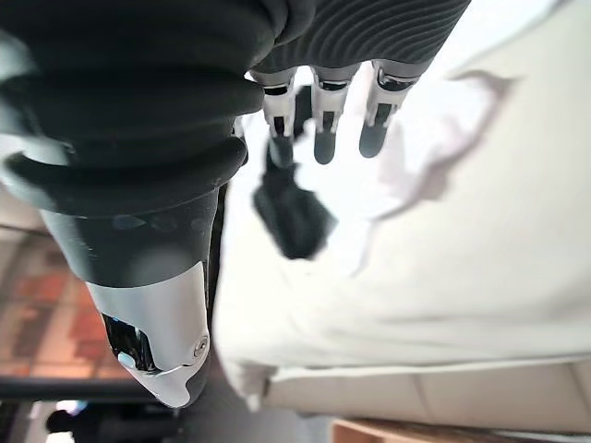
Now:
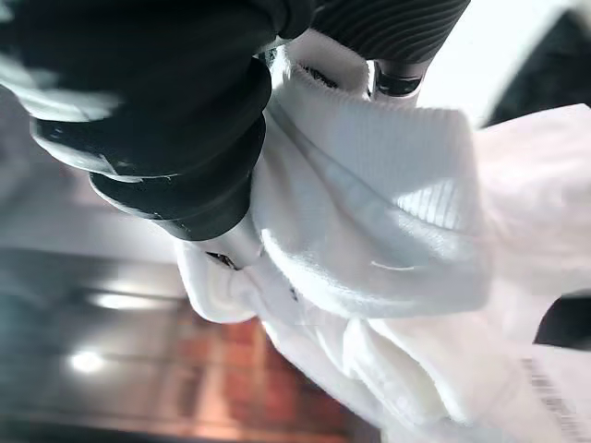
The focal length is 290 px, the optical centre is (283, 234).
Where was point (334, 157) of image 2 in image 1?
out of view
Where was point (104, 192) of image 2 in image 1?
on the gripper
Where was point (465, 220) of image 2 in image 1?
out of view
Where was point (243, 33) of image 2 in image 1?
on the gripper
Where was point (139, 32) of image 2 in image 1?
on the gripper
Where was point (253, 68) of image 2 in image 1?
on the gripper
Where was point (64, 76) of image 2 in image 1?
on the gripper
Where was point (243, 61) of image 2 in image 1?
on the gripper
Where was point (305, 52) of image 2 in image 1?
out of view
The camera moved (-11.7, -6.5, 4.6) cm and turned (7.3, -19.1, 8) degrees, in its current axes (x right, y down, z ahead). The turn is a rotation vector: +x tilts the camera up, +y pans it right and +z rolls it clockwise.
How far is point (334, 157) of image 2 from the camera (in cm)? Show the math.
In image 1: out of view, so can't triangulate
Estimated depth ≈ 7.1 cm
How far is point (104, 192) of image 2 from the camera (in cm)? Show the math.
In image 1: it moves with the camera, so can't triangulate
Estimated depth ≈ 6.7 cm
